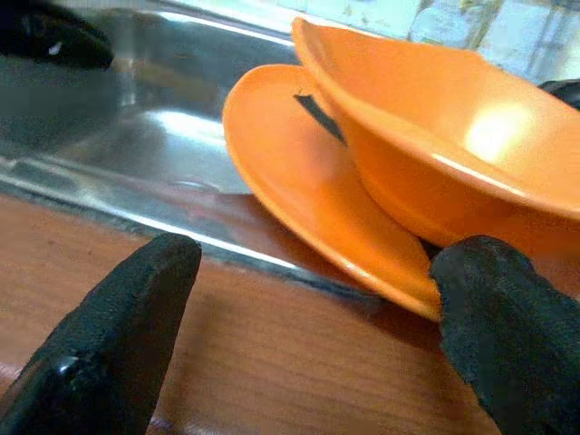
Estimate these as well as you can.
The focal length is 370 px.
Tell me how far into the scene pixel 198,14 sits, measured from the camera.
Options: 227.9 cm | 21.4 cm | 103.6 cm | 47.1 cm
47.1 cm
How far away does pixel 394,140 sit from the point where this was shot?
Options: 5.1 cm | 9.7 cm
9.7 cm
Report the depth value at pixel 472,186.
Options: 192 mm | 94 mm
94 mm
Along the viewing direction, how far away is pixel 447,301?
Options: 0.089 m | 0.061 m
0.089 m
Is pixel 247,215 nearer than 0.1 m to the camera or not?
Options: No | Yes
No
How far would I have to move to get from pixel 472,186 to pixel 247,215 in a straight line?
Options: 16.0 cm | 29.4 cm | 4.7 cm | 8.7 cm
8.7 cm
